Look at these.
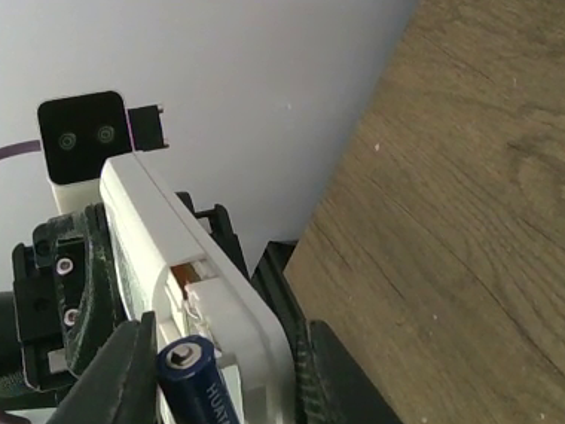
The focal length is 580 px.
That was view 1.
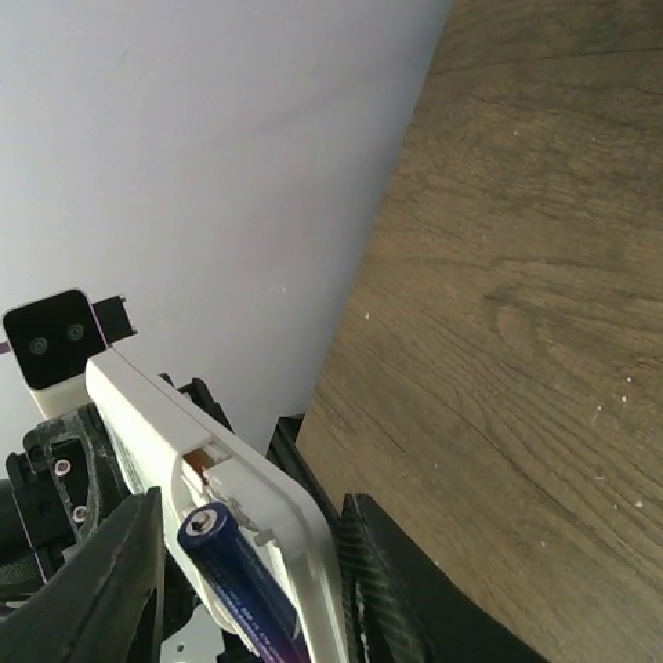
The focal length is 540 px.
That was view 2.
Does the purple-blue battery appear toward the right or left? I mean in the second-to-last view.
left
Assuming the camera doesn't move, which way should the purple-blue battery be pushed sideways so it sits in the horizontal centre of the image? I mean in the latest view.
right
